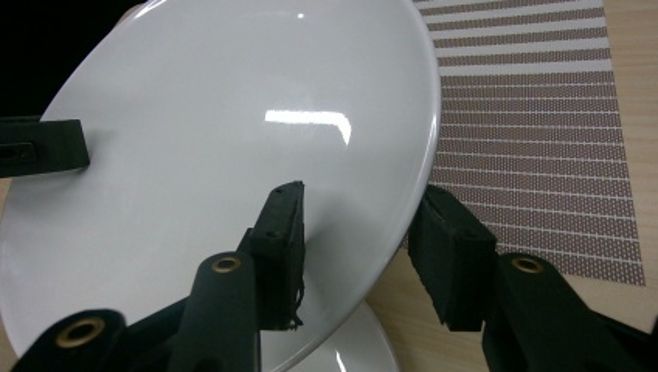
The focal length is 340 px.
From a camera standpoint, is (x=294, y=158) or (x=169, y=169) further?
(x=169, y=169)

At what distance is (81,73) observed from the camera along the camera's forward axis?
6.93 inches

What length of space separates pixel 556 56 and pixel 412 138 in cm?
23.6

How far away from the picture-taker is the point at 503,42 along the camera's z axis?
10.80 inches

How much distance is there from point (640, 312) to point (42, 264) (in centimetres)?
28.1

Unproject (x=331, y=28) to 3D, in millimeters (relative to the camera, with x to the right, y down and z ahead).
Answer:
(1, -61, 129)

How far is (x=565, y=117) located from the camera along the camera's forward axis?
0.755 ft

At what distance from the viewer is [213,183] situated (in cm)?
13.7

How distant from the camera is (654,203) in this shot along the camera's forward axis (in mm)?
193

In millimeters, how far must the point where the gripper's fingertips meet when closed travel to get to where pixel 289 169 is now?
29

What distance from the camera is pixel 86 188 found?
0.521 ft

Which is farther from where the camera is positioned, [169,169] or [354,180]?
[169,169]

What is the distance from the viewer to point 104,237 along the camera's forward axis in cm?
14.1

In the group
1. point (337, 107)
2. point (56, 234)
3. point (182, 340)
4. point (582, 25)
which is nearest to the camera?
point (182, 340)

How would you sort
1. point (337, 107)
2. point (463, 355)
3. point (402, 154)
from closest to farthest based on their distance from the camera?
point (402, 154) < point (337, 107) < point (463, 355)

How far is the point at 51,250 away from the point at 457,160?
23.5 cm

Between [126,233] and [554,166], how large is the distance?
0.25 m

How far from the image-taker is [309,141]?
0.12 meters

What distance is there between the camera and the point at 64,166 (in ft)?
0.51

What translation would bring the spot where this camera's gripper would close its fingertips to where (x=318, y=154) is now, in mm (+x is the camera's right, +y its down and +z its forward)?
(-12, -20, 6)

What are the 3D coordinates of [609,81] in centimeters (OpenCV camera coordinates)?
(19.6, -7.4, 23.3)

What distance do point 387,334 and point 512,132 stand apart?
0.16m

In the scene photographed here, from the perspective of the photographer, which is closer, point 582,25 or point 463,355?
point 463,355

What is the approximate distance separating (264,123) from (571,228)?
0.618ft

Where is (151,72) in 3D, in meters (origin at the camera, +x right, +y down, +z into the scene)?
(-0.089, -0.058, 0.169)

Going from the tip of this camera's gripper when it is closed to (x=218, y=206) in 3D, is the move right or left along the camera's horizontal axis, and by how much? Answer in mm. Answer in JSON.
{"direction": "left", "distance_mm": 52}

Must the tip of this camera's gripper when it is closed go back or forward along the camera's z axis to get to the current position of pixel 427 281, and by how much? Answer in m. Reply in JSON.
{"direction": "back", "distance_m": 0.027}
